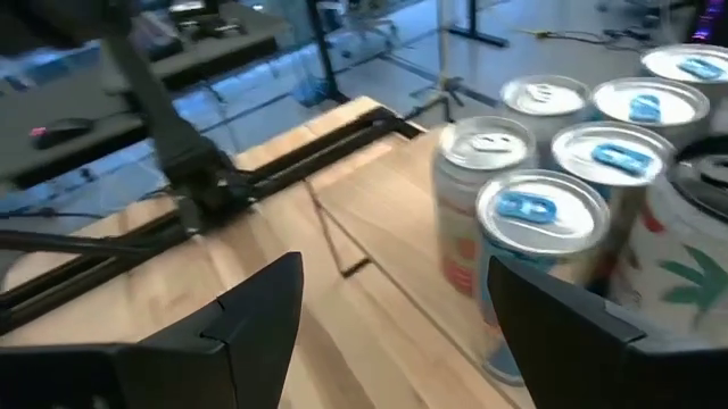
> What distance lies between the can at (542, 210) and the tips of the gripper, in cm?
8.4
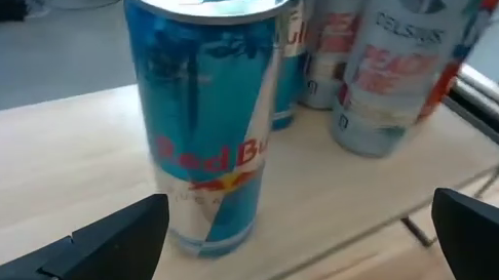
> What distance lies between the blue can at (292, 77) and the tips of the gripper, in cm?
13.6
